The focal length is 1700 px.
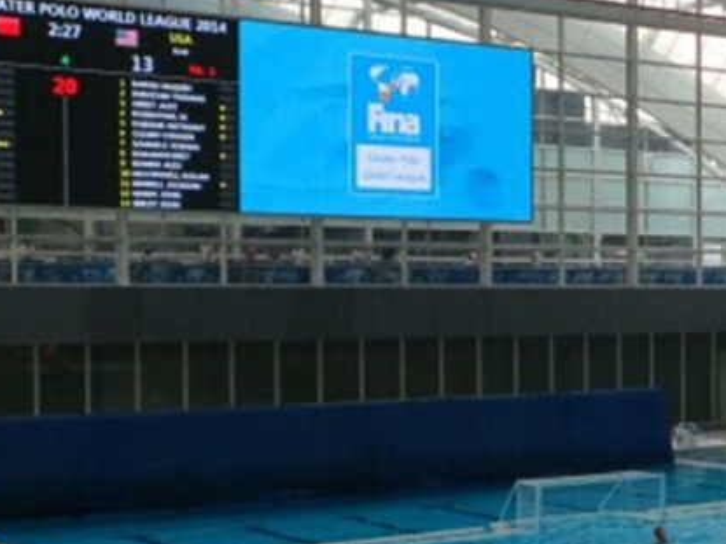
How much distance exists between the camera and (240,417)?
31.9 m

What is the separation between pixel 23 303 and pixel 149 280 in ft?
12.4

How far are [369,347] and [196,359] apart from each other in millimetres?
4204

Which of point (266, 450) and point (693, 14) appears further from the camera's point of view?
point (693, 14)

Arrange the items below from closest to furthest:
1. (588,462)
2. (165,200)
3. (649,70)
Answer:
(165,200)
(588,462)
(649,70)

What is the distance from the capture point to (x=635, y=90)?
41137mm

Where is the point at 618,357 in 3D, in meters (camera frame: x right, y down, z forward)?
(6.29, 2.11, 41.76)

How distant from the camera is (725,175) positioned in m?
44.5

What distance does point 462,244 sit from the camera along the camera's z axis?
3946 cm

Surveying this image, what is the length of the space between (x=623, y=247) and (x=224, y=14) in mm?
12415

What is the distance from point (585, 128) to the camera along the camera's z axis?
41591mm

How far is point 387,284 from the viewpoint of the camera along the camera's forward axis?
37284 millimetres

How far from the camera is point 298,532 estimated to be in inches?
1099

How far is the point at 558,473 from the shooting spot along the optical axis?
35746 mm

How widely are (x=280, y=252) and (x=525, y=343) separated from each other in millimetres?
6995

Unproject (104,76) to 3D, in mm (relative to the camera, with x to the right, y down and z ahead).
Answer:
(-4542, -3444, 30191)

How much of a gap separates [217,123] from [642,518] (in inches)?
410

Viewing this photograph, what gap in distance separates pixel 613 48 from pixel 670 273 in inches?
236

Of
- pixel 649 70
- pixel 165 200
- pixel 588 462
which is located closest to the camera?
pixel 165 200

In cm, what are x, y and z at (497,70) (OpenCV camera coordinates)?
(281, -420, 3546)

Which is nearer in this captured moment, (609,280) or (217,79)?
(217,79)

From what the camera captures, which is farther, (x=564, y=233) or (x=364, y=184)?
(x=564, y=233)

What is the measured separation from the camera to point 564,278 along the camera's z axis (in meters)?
40.4
